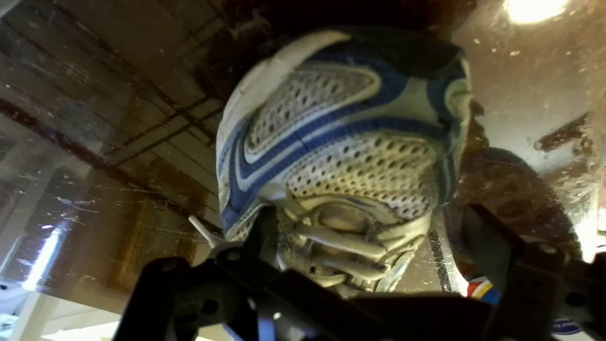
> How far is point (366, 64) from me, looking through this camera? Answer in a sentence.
Along the camera's viewing axis, point (366, 64) is 116 mm out.
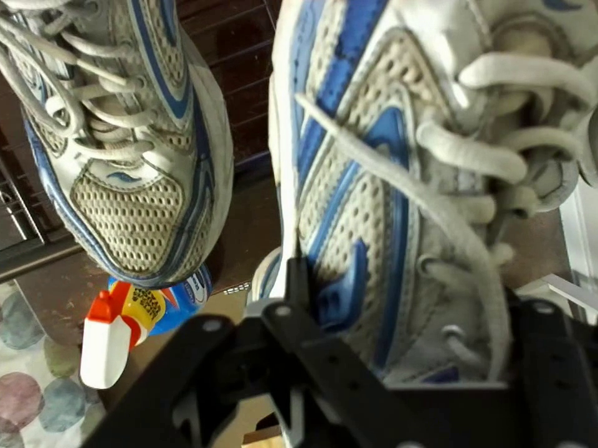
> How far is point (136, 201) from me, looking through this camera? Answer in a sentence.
Along the camera's viewing axis, point (136, 201) is 238 mm out.
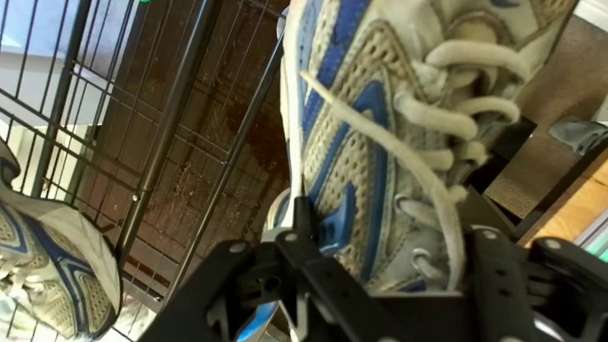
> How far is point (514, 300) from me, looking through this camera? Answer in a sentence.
Along the camera's viewing axis, point (514, 300) is 84 mm out.
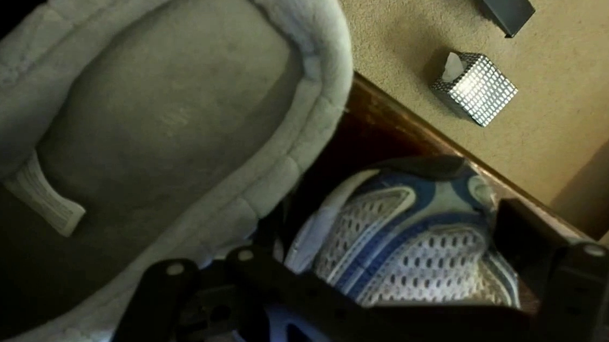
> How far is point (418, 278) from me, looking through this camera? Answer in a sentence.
Along the camera's viewing axis, point (418, 278) is 135 mm out.
